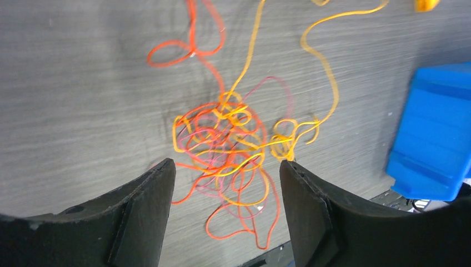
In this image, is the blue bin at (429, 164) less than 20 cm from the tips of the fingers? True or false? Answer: False
